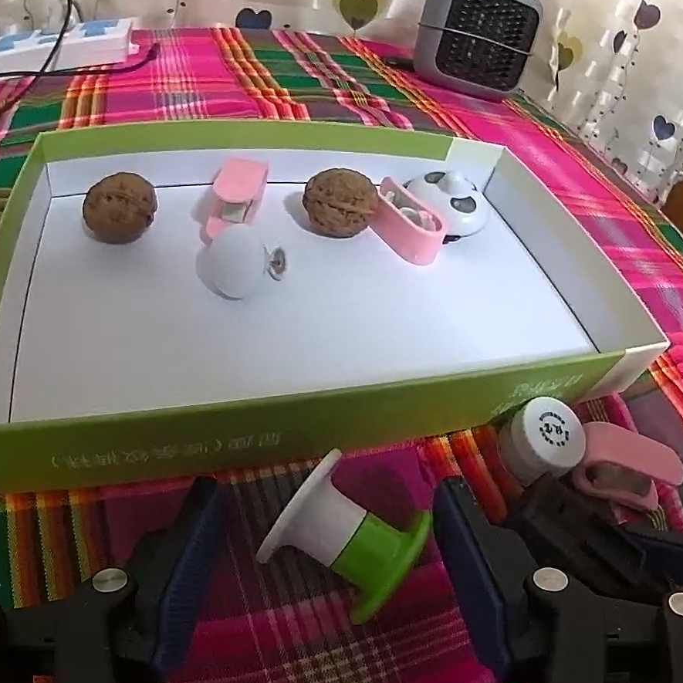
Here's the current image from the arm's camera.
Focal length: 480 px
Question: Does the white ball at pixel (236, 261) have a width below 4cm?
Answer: Yep

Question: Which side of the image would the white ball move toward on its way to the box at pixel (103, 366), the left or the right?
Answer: left

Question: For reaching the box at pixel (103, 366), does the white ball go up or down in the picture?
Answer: down

